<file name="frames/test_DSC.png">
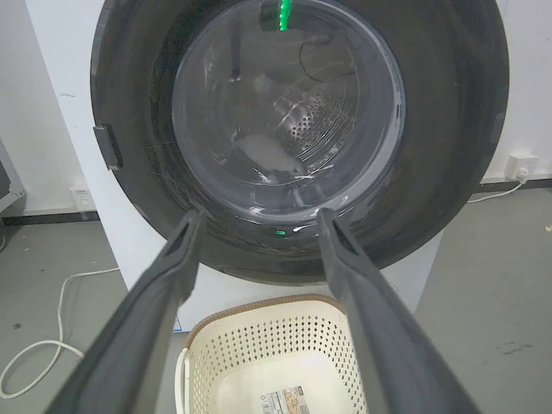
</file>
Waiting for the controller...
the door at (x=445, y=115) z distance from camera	13.9 inches
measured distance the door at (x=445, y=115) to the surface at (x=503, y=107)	2.4 inches
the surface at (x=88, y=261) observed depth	34.3 inches
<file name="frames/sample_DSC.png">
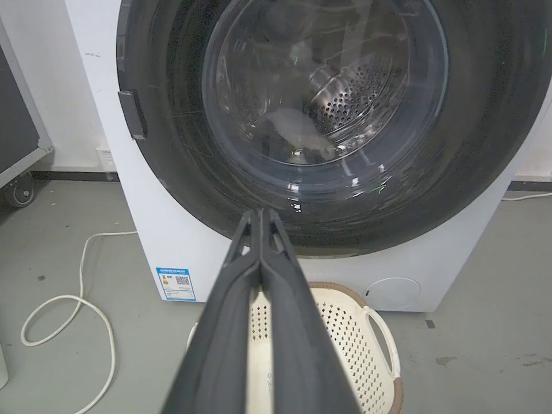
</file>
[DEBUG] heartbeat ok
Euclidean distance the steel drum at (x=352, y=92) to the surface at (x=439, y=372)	21.7 inches
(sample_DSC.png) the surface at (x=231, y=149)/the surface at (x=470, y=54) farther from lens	The surface at (x=231, y=149)
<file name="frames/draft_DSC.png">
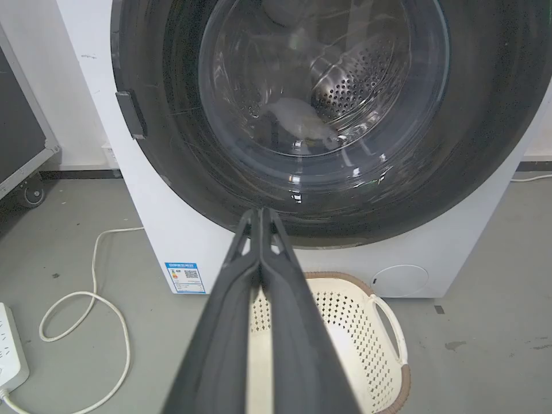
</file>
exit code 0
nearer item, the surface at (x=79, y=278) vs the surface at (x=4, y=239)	The surface at (x=79, y=278)
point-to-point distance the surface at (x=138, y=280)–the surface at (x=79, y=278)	6.9 inches
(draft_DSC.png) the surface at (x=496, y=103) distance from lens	12.2 inches
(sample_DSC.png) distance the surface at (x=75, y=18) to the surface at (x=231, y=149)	9.7 inches
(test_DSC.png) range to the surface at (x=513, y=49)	33.8 inches
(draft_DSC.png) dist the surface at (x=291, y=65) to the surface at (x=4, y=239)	43.3 inches
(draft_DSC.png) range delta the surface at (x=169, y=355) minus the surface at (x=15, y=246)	-10.7 inches
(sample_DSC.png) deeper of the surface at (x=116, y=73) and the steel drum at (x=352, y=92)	The steel drum at (x=352, y=92)
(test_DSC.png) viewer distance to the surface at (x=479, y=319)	26.0 inches
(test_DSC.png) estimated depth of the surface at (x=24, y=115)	34.0 inches
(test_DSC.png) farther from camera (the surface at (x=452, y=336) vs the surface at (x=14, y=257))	The surface at (x=14, y=257)
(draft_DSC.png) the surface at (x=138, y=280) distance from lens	28.3 inches
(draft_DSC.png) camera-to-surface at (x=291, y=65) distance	14.8 inches
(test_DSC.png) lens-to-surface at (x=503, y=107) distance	12.1 inches
